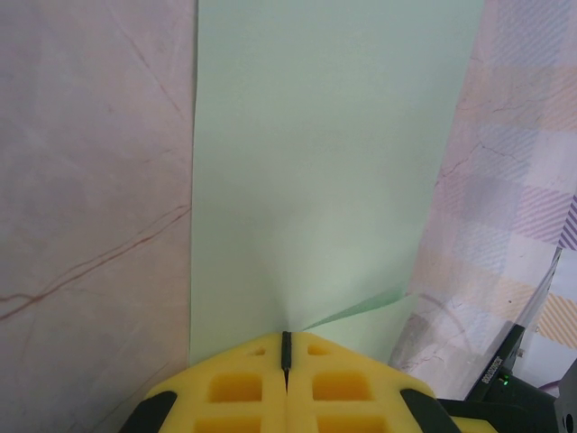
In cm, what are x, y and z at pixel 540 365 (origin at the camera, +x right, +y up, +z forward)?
(45.1, -26.0, 61.4)

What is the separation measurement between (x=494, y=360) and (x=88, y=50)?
1.446ft

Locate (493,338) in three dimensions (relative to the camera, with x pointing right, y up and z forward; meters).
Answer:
(0.203, -0.117, 0.339)

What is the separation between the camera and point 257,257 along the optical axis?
0.257 feet

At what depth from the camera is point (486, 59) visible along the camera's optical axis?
13.6cm

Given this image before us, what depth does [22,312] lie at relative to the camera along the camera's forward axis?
49 millimetres

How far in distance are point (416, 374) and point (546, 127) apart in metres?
0.191

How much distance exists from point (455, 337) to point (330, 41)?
8.64 inches

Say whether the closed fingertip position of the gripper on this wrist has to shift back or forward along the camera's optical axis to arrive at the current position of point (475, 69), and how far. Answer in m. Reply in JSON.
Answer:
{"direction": "forward", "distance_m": 0.039}

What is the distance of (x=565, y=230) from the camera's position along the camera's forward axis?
54.7 centimetres

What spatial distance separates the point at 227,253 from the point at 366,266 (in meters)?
0.058

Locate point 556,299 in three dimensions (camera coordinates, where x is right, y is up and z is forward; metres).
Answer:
(0.452, -0.135, 0.579)

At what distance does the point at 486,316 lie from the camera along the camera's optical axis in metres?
0.281

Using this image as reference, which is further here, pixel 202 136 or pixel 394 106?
pixel 394 106

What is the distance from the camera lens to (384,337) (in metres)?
0.142

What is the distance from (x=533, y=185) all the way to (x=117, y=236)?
0.303 metres

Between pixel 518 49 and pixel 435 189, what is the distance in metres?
0.084

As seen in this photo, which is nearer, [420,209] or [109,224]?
[109,224]

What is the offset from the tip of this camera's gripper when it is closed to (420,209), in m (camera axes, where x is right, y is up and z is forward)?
(0.051, 0.038, 0.039)

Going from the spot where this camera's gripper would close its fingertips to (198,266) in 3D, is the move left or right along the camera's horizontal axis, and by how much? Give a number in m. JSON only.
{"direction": "left", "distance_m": 0.017}

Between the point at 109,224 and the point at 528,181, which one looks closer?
the point at 109,224

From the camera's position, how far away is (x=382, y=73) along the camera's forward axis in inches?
3.61

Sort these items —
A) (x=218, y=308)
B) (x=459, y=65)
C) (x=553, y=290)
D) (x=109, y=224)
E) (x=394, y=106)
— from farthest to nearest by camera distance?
(x=553, y=290) > (x=459, y=65) > (x=394, y=106) > (x=218, y=308) > (x=109, y=224)

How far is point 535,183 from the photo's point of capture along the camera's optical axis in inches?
10.59

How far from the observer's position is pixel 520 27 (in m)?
0.152

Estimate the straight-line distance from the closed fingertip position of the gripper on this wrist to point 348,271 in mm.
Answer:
31

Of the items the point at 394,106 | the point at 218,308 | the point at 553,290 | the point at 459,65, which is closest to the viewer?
the point at 218,308
